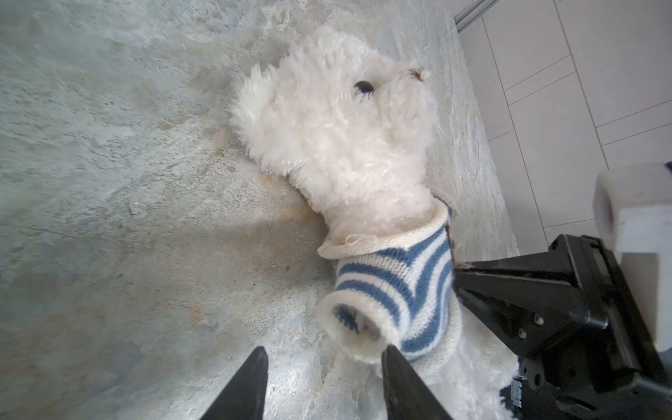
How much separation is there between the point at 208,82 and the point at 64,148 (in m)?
0.095

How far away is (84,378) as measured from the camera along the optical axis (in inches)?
4.35

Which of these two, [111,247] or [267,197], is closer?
[111,247]

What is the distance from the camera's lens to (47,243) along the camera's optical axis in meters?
0.112

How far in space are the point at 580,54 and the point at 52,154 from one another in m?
0.834

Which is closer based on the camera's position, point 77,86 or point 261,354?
point 261,354

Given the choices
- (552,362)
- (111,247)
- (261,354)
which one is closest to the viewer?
(261,354)

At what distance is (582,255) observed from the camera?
16.2cm

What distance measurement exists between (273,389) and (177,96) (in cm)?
19.8

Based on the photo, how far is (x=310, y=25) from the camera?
0.259 meters

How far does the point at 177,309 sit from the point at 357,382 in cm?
15.6

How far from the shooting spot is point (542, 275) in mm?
163

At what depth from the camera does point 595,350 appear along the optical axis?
0.464 ft

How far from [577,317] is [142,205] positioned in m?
0.261

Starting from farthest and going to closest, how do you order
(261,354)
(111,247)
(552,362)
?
1. (552,362)
2. (111,247)
3. (261,354)

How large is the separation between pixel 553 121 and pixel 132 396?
31.85 inches

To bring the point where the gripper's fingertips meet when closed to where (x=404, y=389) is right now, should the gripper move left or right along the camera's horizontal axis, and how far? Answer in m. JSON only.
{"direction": "right", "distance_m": 0.024}

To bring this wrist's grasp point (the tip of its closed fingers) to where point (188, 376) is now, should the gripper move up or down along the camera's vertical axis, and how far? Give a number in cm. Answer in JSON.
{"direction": "down", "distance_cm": 3.1}

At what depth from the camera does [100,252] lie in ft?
0.401

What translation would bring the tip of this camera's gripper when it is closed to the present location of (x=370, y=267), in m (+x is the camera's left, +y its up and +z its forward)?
(-0.027, 0.027, 0.041)

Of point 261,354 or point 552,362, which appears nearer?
point 261,354

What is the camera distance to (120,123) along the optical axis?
0.139 meters

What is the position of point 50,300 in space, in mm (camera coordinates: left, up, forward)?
(128, -33, 109)

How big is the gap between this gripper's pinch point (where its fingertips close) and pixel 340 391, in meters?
0.126

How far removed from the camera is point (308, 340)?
18.4 centimetres

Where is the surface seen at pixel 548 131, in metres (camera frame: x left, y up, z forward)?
(-0.521, 0.200, 0.546)

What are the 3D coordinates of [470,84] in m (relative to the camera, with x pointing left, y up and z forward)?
(-0.366, 0.324, 0.587)
